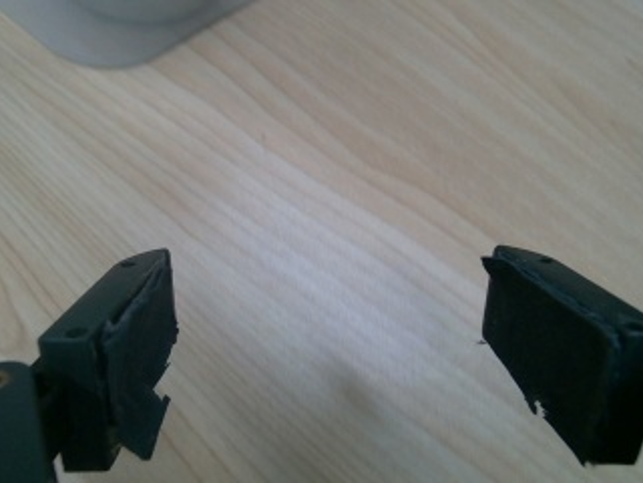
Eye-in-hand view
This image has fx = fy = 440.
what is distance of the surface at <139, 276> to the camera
8.0 centimeters
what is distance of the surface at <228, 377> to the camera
12.3 centimeters
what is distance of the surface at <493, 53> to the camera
21.9 centimeters
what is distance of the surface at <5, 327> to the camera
11.3 centimeters
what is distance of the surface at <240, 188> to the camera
15.1 centimeters
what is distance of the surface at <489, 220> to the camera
17.2 centimeters
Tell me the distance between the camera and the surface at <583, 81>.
22.6 centimeters
